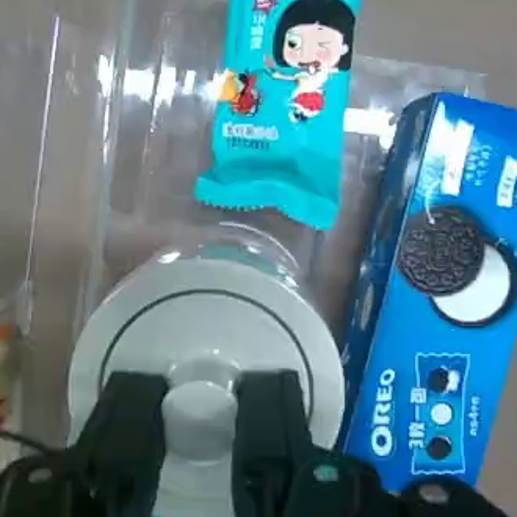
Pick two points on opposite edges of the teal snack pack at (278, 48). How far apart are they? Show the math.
Physical size ≈ 4.5 cm
Edges: (226, 41), (351, 60)
Size in the image = √((351 − 226)² + (60 − 41)²) = 126 px
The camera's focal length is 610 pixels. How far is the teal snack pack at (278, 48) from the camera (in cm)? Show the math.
Distance = focal length × physical size / size in the image = 610 × 4.5 / 126 = 21.8 cm
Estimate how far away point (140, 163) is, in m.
0.338
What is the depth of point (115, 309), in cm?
16.9
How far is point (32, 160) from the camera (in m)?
0.336
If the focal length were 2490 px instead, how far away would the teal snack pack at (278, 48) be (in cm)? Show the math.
Distance = focal length × physical size / size in the image = 2490 × 4.5 / 126 = 88.9 cm
